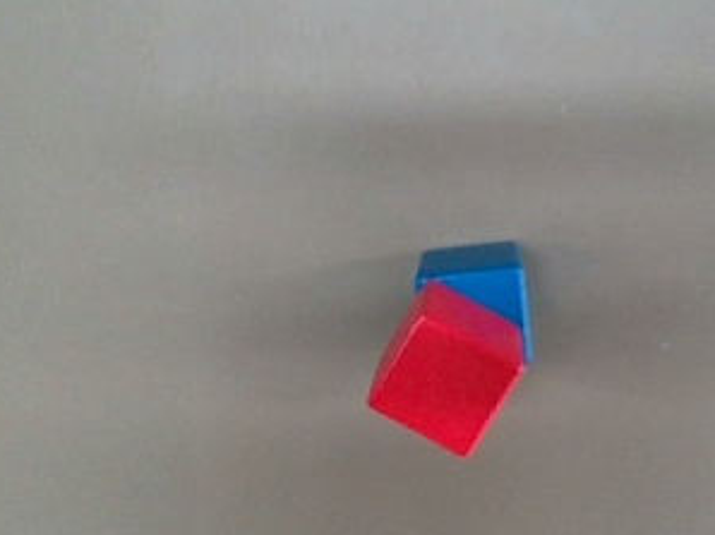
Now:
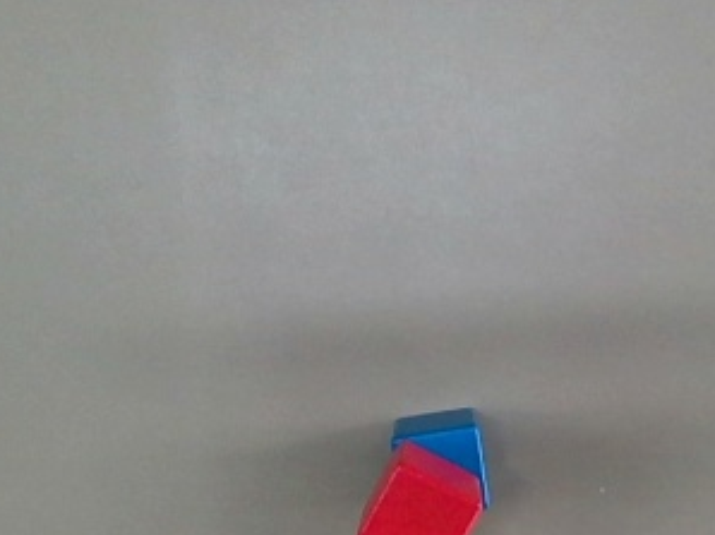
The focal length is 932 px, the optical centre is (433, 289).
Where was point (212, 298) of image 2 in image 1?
[200, 95]
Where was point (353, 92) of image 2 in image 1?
out of view
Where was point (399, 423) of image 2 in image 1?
[426, 256]
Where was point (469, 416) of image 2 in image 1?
[511, 251]
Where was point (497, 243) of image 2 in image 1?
[559, 36]
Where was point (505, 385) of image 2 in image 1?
[557, 215]
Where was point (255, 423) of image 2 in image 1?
[254, 249]
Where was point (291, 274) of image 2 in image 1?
[297, 68]
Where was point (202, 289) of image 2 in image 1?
[188, 83]
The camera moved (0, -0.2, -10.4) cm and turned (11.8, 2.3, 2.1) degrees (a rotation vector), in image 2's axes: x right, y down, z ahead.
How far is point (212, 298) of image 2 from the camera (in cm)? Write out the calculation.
Same point in image 1: (200, 95)
Lens distortion: small
With the camera's turn undone = (200, 95) rotated by (-11.8, -2.3, -2.1) degrees = (161, 298)
Parallax in x = 161 - 212 = -51 px
Pixels from centre = 161 - 433 = -272 px
Depth = (focal length × move right - pixels from centre × move ahead) / parallax = (932 × 0 - (-272) × (-10.4)) / (-51) = (0 - 2828.8) / (-51) = -2828.8 / (-51) = 55.5 cm
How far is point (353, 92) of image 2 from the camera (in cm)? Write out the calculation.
Same point in image 1: out of view, so can't triangulate
Estimated depth ≈ 54.9 cm
